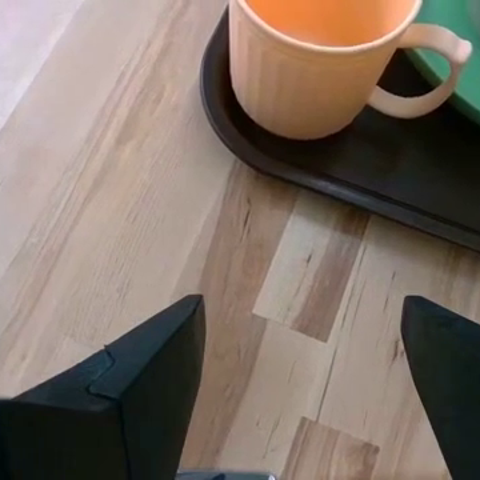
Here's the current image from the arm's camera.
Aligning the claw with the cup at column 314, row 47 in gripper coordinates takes 7 millimeters right and 71 millimeters up.
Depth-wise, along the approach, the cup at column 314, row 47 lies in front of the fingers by 97 millimeters.
